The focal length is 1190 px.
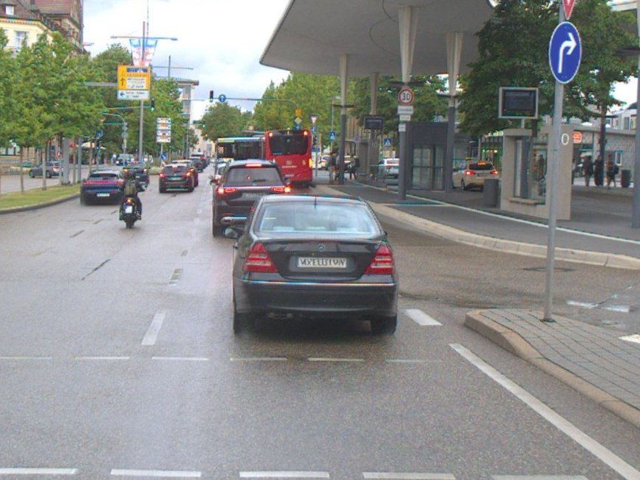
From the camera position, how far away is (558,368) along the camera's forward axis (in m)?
9.90

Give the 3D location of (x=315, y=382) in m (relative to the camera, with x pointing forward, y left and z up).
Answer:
(9.14, 0.04, -1.04)

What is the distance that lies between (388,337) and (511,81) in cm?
3058

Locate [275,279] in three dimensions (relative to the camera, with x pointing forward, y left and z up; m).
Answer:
(11.13, 0.42, -0.35)

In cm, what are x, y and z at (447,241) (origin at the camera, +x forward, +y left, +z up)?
(2538, -266, -3)

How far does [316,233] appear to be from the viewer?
1124 cm

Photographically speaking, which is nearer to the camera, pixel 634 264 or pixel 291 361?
pixel 291 361

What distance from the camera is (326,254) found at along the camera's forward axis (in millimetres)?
11086

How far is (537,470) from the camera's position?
6.54 m

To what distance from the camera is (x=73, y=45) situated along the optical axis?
66.3m

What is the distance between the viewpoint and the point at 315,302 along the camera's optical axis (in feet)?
36.6

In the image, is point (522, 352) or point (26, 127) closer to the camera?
point (522, 352)

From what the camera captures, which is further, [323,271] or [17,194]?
[17,194]

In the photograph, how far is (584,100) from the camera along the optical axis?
4227 centimetres

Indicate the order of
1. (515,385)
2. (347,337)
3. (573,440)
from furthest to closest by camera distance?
(347,337)
(515,385)
(573,440)

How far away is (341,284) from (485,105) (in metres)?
31.6

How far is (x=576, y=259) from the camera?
21.2 meters

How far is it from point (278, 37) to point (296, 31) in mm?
4719

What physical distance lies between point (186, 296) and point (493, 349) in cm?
527

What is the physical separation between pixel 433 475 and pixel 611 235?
19.5 m

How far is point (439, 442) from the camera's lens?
7.20 metres

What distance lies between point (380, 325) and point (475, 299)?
3.39m

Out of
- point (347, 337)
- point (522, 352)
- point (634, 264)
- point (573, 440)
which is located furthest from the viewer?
point (634, 264)
